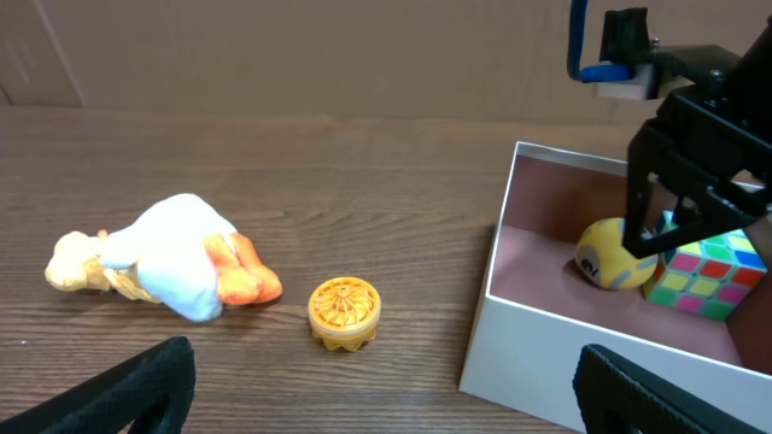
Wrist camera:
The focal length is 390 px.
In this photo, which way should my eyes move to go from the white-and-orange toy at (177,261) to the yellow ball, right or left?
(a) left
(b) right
b
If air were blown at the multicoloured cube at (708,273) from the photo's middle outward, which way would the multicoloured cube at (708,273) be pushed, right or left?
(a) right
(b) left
a
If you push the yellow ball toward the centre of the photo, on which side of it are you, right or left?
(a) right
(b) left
a
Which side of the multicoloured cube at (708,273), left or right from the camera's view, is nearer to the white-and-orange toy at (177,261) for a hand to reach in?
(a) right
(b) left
b
